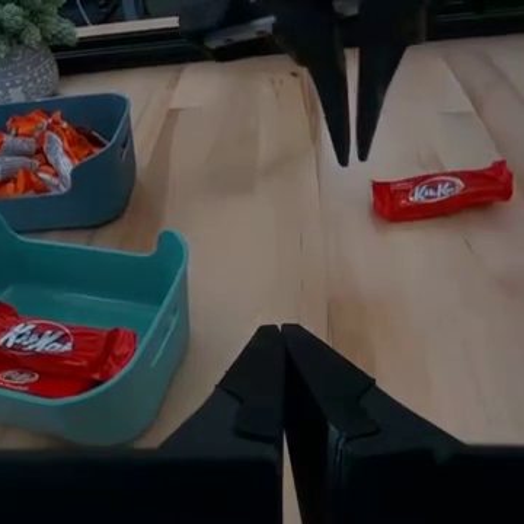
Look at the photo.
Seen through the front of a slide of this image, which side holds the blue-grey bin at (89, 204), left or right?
left
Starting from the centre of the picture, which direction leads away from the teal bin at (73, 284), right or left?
right
